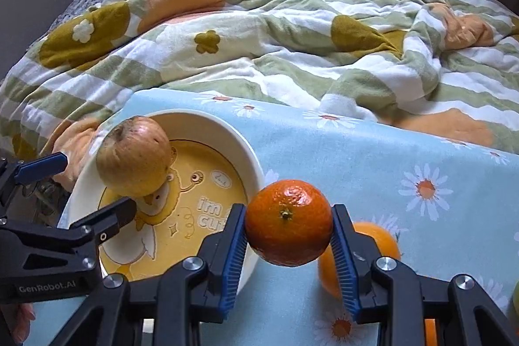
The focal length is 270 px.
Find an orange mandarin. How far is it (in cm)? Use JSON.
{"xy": [289, 221], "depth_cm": 9.6}
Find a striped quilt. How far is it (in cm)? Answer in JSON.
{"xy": [286, 30], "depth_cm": 59.8}
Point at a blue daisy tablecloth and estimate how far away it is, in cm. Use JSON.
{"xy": [439, 178], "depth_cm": 22.6}
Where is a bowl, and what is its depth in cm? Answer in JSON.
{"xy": [251, 161], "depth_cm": 20.9}
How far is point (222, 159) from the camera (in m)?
0.24
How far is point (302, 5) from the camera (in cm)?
64.6
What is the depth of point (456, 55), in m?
0.59
